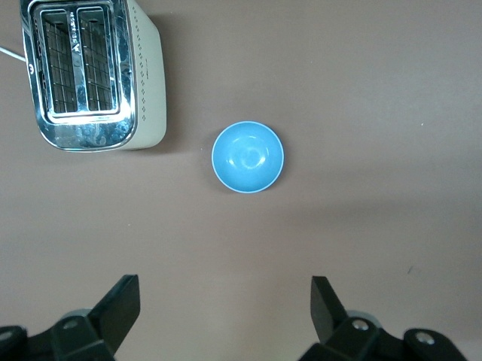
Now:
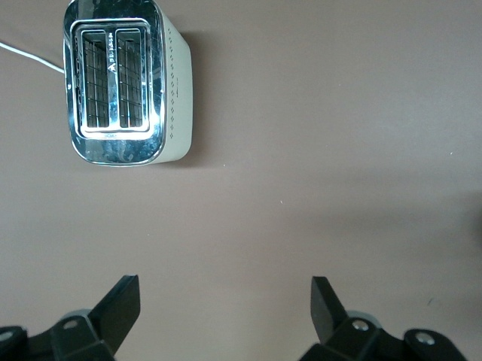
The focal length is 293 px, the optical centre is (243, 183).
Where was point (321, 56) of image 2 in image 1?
[291, 34]
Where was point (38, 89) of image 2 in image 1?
[0, 80]
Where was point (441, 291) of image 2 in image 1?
[420, 259]
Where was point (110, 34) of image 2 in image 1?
[71, 13]
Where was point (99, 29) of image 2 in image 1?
[59, 9]
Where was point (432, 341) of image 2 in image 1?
on the gripper
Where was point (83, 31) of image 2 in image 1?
[42, 11]
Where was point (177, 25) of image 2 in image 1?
[143, 7]
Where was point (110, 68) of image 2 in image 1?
[74, 49]
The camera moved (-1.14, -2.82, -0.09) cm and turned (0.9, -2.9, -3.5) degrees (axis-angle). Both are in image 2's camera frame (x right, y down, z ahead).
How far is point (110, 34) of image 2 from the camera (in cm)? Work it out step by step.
In image 1: (71, 13)
Lens distortion: small
With the camera's turn undone = (71, 13) rotated by (-0.9, 2.9, 3.5) degrees = (102, 14)
Shift in y = 14 - 34 = -20 px
Pixels from centre = 14 - 183 = -169 px
Depth = (focal length × move down - pixels from centre × move ahead) / shift = (293 × (-2.82) - (-169) × (-0.09)) / (-20) = (-826.26 - 15.21) / (-20) = -841.47 / (-20) = 42.1 cm
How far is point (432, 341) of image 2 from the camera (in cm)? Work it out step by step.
In image 1: it moves with the camera, so can't triangulate
Estimated depth ≈ 9.2 cm
